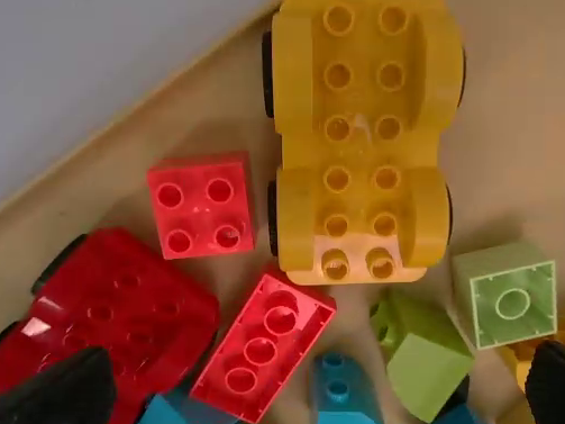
From the viewpoint of this photo, the small red brick at column 201, row 206 is 15.3 cm away.
The small red brick at column 201, row 206 is roughly 3.4 cm across.
